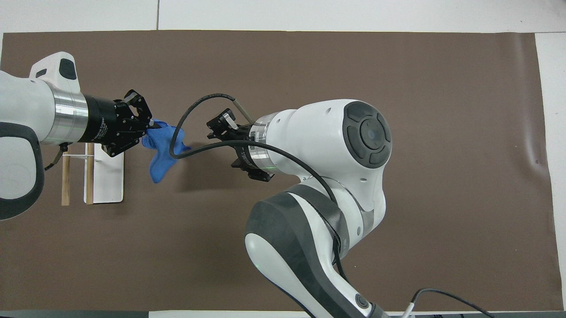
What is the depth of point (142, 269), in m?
0.81
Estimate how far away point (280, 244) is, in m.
0.29
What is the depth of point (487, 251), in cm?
83.0
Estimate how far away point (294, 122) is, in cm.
34.2
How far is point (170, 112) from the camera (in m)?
0.87
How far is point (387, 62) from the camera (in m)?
0.89
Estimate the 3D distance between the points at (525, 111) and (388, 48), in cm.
43.0
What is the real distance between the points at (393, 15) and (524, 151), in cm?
54.3
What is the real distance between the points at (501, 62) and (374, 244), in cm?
64.6
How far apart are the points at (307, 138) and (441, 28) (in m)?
0.82
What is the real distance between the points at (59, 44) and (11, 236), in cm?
56.7
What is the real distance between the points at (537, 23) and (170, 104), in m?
1.11
